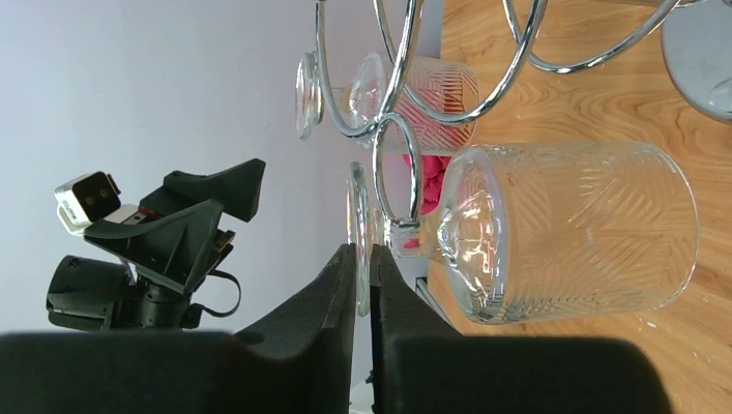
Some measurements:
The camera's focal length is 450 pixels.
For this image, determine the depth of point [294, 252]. Maybe 34.3 in.
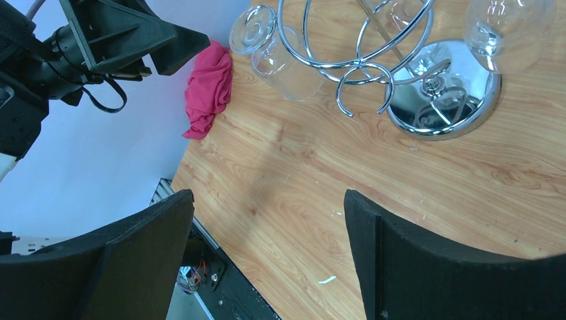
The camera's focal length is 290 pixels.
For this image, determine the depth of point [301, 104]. Maybe 22.8 in.
